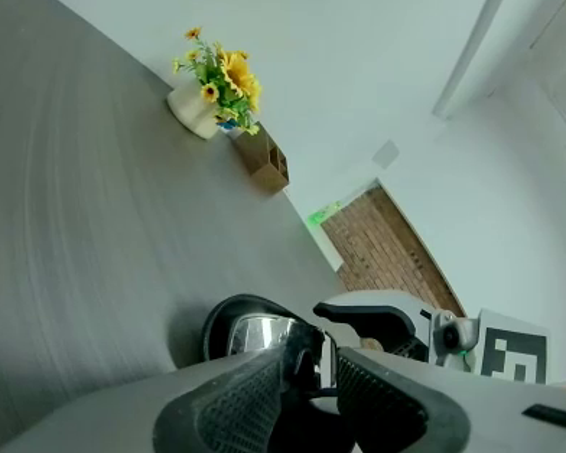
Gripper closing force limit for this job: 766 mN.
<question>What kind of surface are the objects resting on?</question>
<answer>A smooth grey tabletop or counter</answer>
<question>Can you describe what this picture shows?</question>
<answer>A tilted, wide-angle view from a gripper shows a grey surface with yellow flowers in a pale pot, a small brown box, and a shiny dark object with a black handle near the gripper's fingers.</answer>
<question>How much distance separates the camera from the small brown box at (266, 160) in cm? Round it. Don't use digits.</question>
<answer>Sixty-six centimetres</answer>
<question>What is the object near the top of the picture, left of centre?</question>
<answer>It is a pale pot holding yellow flowers with green leaves.</answer>
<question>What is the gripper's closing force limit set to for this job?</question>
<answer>The closing force limit is set to 766 mN.</answer>
